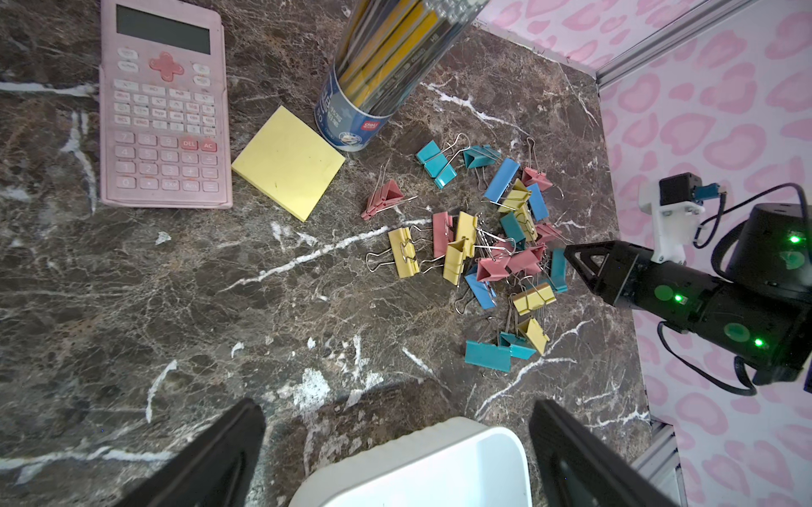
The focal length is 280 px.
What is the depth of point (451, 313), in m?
0.355
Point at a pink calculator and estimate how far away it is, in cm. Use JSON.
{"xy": [162, 71], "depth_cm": 22.4}
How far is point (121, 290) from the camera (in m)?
0.211
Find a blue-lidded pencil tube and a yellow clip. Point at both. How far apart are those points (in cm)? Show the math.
Blue-lidded pencil tube: at (399, 34), depth: about 17.7 cm
Yellow clip: at (401, 243), depth: about 31.0 cm
Difference across the image: about 11.9 cm
Depth difference = 31.0 - 17.7 = 13.3 cm
Distance = sqrt(difference across the image^2 + depth difference^2) = sqrt(11.9^2 + 13.3^2) = 17.8 cm
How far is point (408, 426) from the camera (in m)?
0.309
